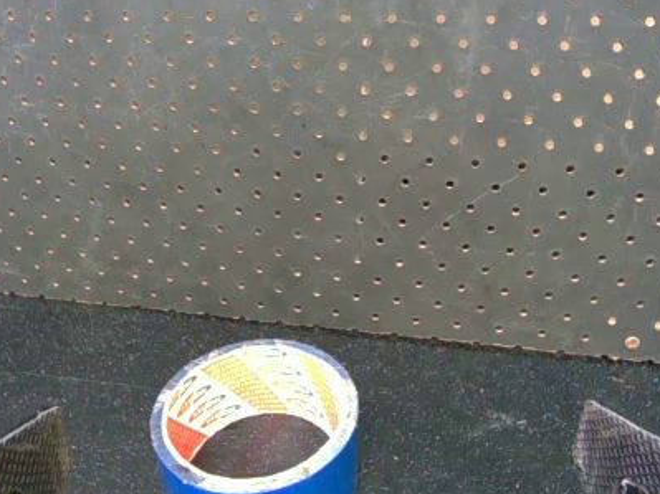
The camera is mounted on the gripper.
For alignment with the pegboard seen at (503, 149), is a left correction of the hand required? No.
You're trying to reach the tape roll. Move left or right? Left.
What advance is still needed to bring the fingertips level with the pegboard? 8.5 inches.
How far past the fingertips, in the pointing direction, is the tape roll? 5.6 inches.
